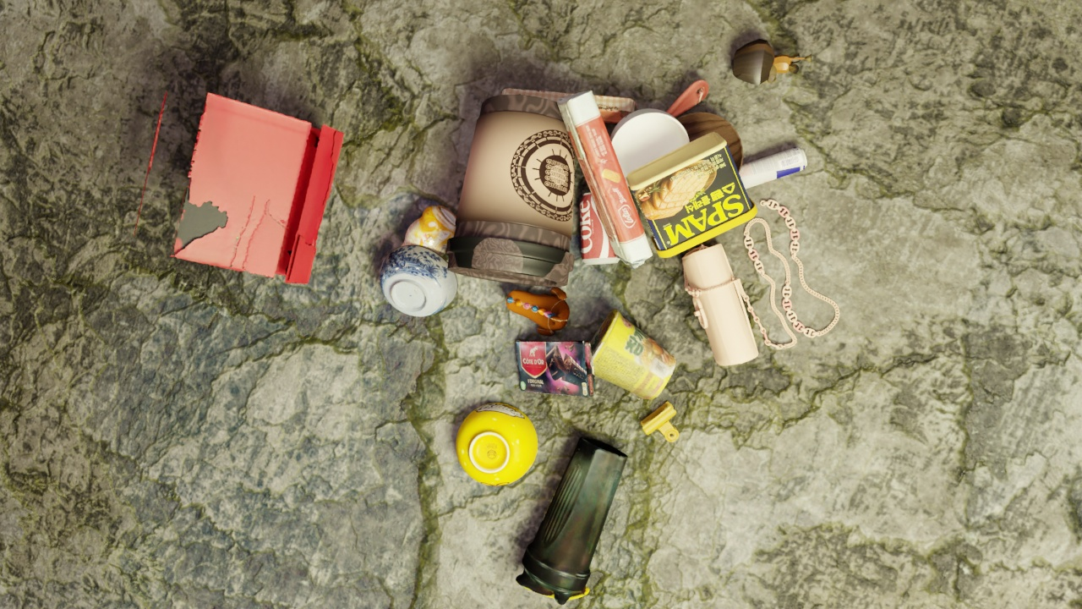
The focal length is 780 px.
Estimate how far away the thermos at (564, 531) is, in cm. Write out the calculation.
Edges: (598, 440), (546, 595)
Physical size across the view ≈ 22.4 cm
Size in the image = √((598 - 546)² + (595 - 440)²) = 163 px
Depth = focal length × physical size / size in the image = 780 × 22.4 / 163 = 107.2 cm
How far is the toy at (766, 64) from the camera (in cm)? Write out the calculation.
Edges: (736, 50), (797, 72)
Physical size across the view ≈ 8.5 cm
Size in the image = √((797 - 736)² + (72 - 50)²) = 65 px
Depth = focal length × physical size / size in the image = 780 × 8.5 / 65 = 102.0 cm
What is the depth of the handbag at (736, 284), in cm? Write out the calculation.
Edges: (760, 201), (827, 334)
Physical size across the view ≈ 19.4 cm
Size in the image = √((827 - 760)² + (334 - 201)²) = 149 px
Depth = focal length × physical size / size in the image = 780 × 19.4 / 149 = 101.6 cm
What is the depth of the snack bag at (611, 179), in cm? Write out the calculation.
Edges: (573, 95), (638, 266)
Physical size across the view ≈ 23.2 cm
Size in the image = √((638 - 573)² + (266 - 95)²) = 183 px
Depth = focal length × physical size / size in the image = 780 × 23.2 / 183 = 98.9 cm
